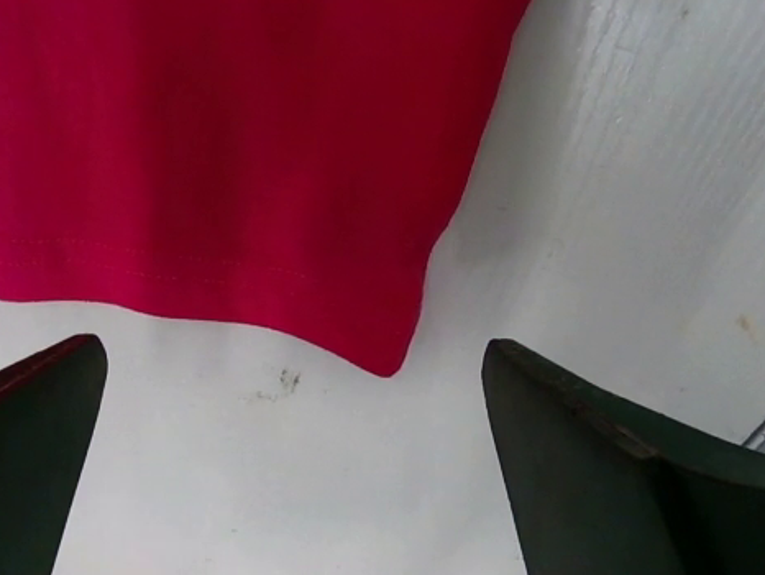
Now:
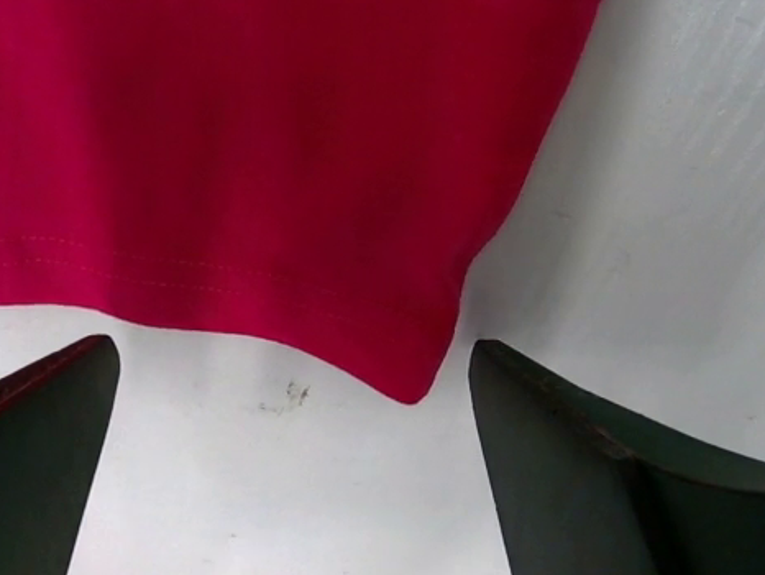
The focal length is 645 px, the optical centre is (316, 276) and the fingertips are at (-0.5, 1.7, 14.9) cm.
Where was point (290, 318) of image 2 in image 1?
[289, 306]
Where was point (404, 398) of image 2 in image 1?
[382, 372]
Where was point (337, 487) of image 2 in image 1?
[329, 475]
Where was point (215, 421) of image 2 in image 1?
[217, 411]
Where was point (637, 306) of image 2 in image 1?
[572, 287]
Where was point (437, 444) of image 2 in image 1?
[418, 429]
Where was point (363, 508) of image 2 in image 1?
[354, 498]
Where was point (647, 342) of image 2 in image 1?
[585, 320]
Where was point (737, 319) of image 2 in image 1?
[656, 297]
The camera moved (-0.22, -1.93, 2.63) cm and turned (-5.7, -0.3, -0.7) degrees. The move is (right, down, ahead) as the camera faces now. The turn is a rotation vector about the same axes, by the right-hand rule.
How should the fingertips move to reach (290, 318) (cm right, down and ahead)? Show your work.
Same point in image 1: (289, 306)
Lens distortion: small
Corrected for the turn = (289, 306) rotated by (5.7, 0.3, 0.7) degrees = (292, 241)
Parallax in y = 241 - 318 = -77 px
Pixels from centre = 241 - 276 = -35 px
Depth = (focal length * move down - pixels from centre * move ahead) / parallax = (645 * (-1.93) - (-35) * 2.63) / (-77) = (-1244.85 - (-92.05)) / (-77) = -1152.8 / (-77) = 15.0 cm
Right of the camera = (x - centre x) * depth / focal length = (290 - 316) * 15.0 / 645 = -0.6 cm
Down from the camera = (y - centre y) * depth / focal length = (318 - 276) * 15.0 / 645 = 1.0 cm
Offset = (right, down, depth) - fingertips = (-0.6, 1.0, 15.0) - (-0.5, 1.7, 14.9) = (-0.1, -0.7, 0.1) cm
Between the fingers? maybe
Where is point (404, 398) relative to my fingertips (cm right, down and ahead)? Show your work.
Same point in image 1: (382, 372)
Lens distortion: small
Corrected for the turn = (382, 372) rotated by (5.7, 0.3, 0.7) degrees = (384, 308)
Parallax in y = 308 - 398 = -90 px
Pixels from centre = 308 - 276 = 32 px
Depth = (focal length * move down - pixels from centre * move ahead) / parallax = (645 * (-1.93) - 32 * 2.63) / (-90) = (-1244.85 - 84.16) / (-90) = -1329.01 / (-90) = 14.8 cm
Right of the camera = (x - centre x) * depth / focal length = (404 - 316) * 14.8 / 645 = 2.0 cm
Down from the camera = (y - centre y) * depth / focal length = (398 - 276) * 14.8 / 645 = 2.8 cm
Offset = (right, down, depth) - fingertips = (2.0, 2.8, 14.8) - (-0.5, 1.7, 14.9) = (2.5, 1.1, -0.1) cm
Between the fingers? maybe
